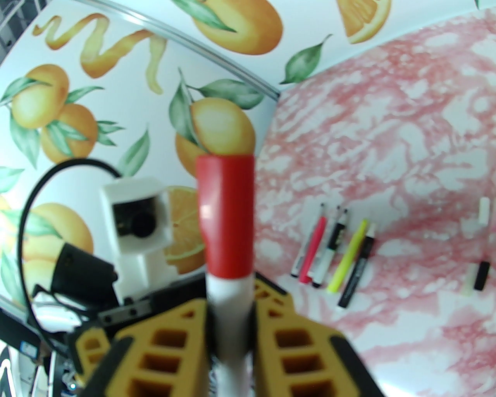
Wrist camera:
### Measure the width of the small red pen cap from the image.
16 mm

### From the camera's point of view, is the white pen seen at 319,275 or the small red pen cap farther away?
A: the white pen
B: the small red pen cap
A

